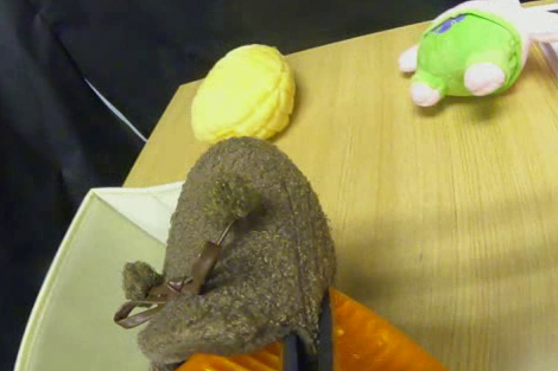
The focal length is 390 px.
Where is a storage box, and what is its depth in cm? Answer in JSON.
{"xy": [80, 357], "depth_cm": 24.0}
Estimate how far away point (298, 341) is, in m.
0.101
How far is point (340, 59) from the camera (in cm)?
61.9
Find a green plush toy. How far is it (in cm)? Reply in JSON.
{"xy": [465, 61], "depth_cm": 36.5}
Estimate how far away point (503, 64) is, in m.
0.345
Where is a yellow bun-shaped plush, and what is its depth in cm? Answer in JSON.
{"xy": [243, 100], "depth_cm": 49.1}
